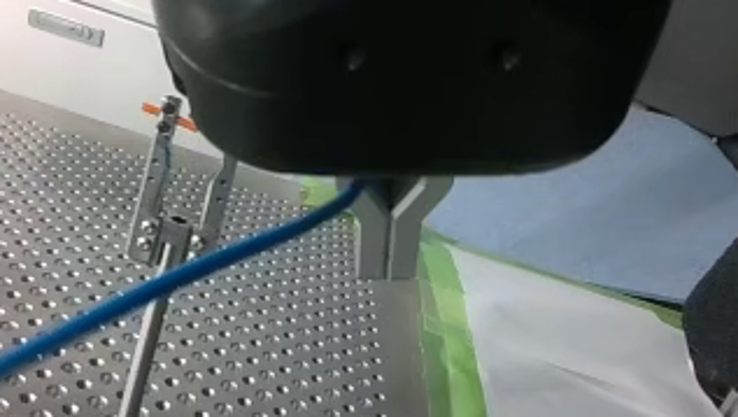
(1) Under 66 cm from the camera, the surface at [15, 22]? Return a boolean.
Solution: False
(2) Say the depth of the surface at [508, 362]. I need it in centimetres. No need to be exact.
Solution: 54 cm.
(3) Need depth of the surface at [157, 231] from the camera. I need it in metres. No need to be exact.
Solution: 0.26 m.
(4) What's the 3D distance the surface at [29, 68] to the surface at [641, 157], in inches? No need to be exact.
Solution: 38 in.
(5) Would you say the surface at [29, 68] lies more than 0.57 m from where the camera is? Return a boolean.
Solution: True
